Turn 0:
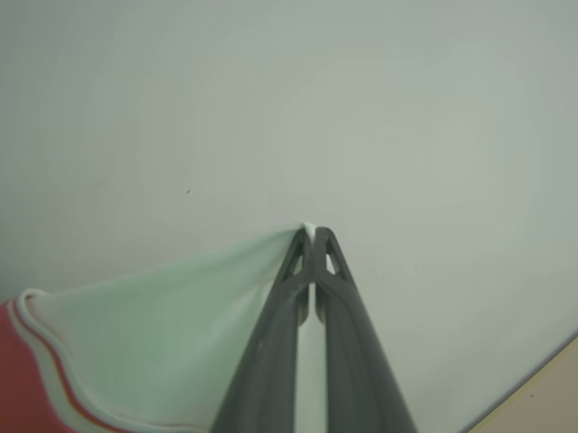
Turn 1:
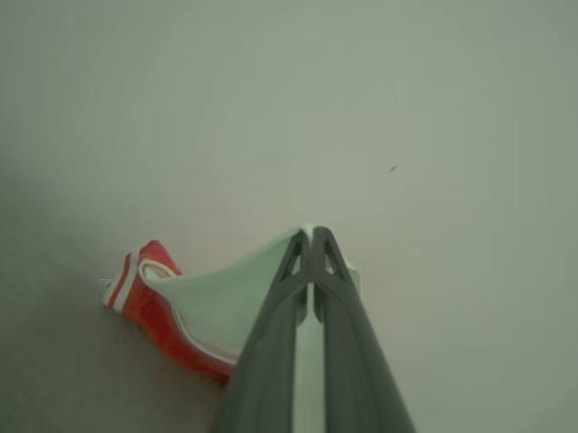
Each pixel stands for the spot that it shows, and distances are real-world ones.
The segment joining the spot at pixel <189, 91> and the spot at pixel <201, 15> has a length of seven centimetres.
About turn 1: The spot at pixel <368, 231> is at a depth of thirty-seven centimetres.
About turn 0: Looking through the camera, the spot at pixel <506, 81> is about thirty-two centimetres away.
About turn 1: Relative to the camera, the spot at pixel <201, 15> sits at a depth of twenty-eight centimetres.
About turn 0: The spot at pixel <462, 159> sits thirty-three centimetres from the camera.
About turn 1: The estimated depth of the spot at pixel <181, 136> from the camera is thirty-one centimetres.
